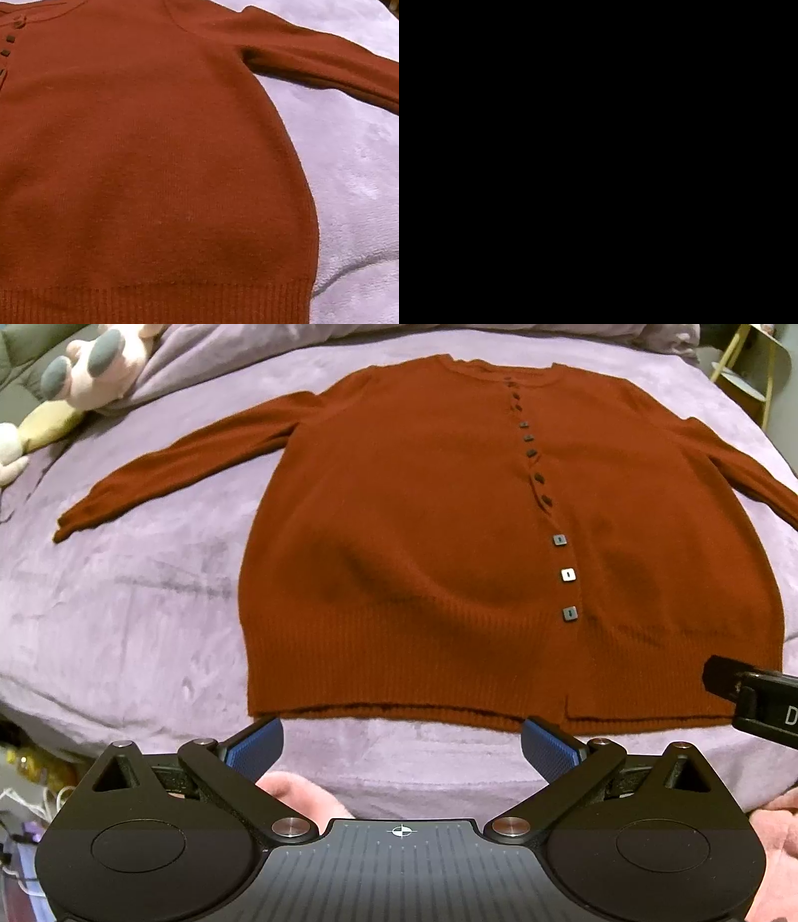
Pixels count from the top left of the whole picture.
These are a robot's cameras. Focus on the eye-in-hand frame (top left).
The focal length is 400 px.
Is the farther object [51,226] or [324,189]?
[324,189]

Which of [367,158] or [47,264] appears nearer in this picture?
[47,264]

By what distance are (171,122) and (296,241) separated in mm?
134

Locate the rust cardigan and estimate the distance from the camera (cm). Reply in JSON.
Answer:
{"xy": [119, 179], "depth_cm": 27.5}

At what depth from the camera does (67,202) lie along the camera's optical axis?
259 millimetres

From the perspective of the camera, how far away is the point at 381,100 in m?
0.37

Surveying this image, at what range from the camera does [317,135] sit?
327 mm

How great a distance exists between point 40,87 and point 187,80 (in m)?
0.13

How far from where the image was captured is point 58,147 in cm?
29.2

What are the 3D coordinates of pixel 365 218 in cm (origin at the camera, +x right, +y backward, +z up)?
(11.9, -27.3, -3.5)

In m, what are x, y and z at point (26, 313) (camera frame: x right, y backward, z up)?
(-0.099, -0.208, -0.086)

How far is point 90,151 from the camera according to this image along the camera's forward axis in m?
0.29

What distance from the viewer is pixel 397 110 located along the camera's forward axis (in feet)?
1.21

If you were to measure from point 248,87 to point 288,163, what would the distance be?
0.09 meters

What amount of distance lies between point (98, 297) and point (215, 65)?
0.24m

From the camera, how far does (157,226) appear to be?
252mm

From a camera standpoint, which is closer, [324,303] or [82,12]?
[324,303]

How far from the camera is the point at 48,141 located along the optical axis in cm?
29.7
